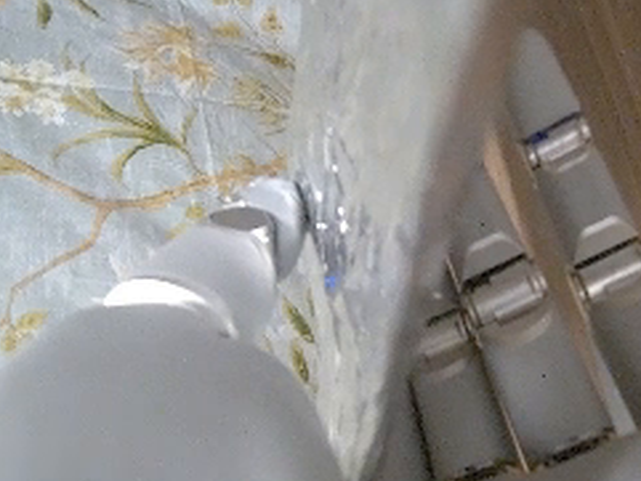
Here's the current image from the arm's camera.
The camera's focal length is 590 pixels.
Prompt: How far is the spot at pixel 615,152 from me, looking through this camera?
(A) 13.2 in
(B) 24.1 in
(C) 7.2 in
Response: A

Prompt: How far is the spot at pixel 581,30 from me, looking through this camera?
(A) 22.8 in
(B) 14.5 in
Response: B

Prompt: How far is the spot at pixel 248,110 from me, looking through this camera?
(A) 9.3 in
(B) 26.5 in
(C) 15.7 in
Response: B

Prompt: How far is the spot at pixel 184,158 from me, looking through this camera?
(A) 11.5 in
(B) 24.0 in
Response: B

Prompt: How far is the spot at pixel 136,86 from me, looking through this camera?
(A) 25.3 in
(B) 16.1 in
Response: A

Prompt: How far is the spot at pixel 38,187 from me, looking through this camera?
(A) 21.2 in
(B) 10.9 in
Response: A

